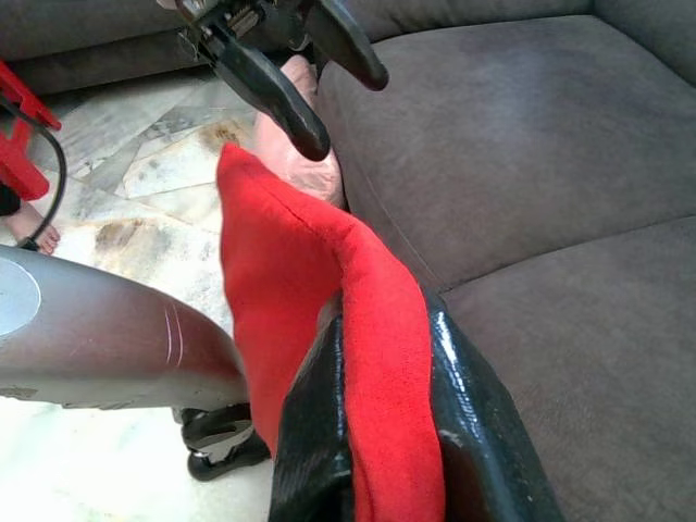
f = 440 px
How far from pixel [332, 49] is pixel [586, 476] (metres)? roughly 0.384 m
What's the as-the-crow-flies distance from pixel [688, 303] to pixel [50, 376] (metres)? roughly 0.540 m
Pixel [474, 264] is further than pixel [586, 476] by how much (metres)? roughly 0.140 m
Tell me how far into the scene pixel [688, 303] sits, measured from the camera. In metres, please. roughly 0.431 m
